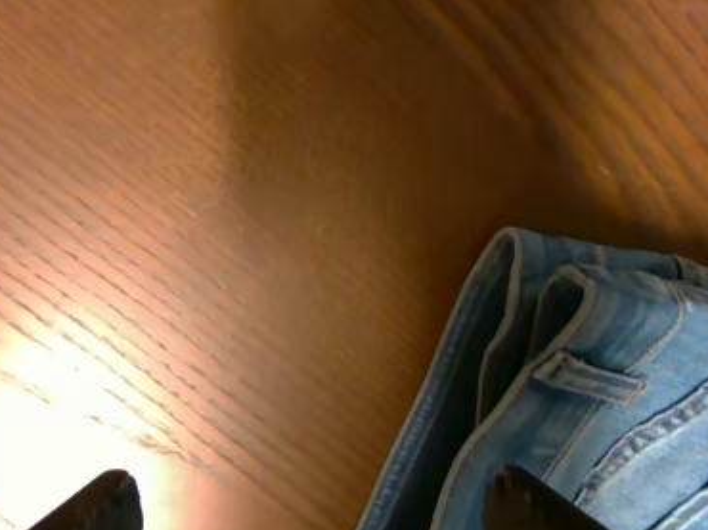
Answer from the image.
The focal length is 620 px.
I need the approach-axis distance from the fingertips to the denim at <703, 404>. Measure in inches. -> Estimated 5.2 inches.
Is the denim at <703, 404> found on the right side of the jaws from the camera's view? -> yes
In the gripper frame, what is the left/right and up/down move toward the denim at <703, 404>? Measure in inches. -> Go 6.2 inches right and 3.2 inches down.
